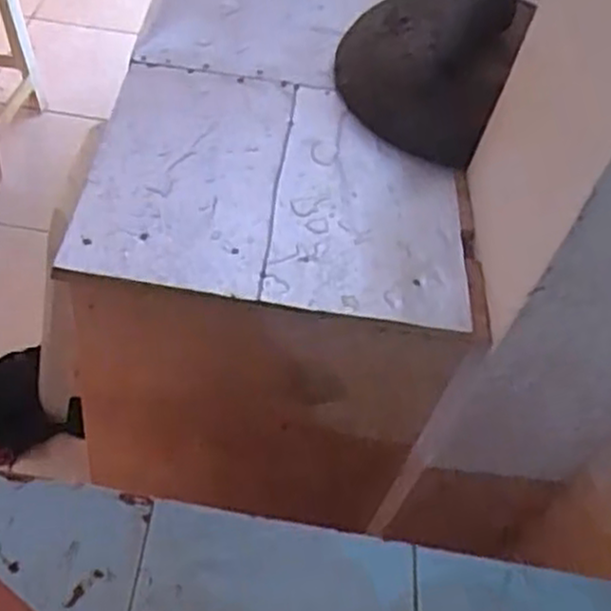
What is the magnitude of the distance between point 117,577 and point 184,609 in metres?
0.05

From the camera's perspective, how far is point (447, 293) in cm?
63.1

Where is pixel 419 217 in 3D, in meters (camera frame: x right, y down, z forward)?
(0.102, -0.080, 0.687)

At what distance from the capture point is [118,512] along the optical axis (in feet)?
1.88

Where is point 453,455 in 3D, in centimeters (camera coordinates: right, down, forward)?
(13.7, 13.8, 74.3)

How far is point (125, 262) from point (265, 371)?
180mm

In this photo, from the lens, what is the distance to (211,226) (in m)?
0.65

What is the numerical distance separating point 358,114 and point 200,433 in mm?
364

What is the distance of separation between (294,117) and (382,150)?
3.75 inches

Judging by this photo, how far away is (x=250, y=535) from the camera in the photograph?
0.58 metres

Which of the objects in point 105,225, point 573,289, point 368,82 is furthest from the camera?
point 368,82

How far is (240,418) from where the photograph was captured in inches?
29.51

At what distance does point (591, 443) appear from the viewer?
0.70m

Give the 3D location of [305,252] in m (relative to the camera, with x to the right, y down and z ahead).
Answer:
(-0.001, -0.045, 0.639)

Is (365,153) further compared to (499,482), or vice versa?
(499,482)

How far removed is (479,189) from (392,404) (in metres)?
0.22

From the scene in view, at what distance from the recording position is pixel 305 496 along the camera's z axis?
0.82 meters

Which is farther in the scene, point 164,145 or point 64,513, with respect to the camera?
point 164,145

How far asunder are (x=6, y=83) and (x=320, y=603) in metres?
1.64

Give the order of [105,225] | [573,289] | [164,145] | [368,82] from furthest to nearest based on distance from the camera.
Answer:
1. [368,82]
2. [164,145]
3. [105,225]
4. [573,289]

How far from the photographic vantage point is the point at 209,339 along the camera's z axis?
679mm

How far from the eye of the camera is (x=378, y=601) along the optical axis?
0.57 m

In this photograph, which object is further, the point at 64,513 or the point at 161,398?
the point at 161,398
